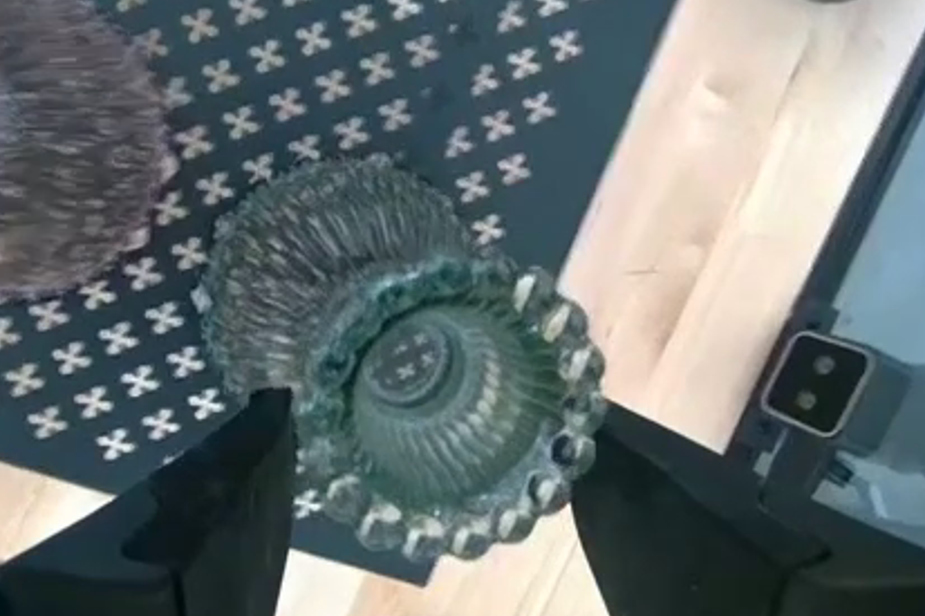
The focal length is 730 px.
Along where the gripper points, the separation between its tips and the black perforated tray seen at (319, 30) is 0.077 m.
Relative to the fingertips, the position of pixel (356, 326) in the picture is higher.
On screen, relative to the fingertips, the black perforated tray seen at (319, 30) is higher.
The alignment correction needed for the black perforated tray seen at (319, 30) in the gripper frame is 0.022 m to the left and 0.057 m up.
